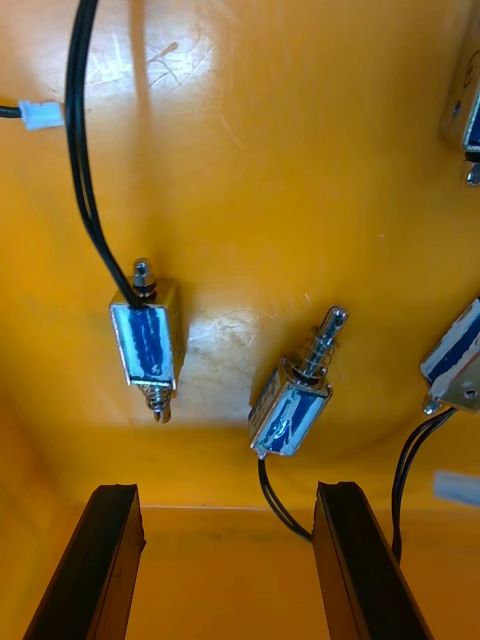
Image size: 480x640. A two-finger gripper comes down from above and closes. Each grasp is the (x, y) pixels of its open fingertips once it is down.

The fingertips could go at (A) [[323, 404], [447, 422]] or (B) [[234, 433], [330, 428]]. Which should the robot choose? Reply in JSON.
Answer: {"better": "B", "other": "finger_hits_object"}

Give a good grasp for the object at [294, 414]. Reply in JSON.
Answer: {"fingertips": [[218, 424], [336, 432]]}

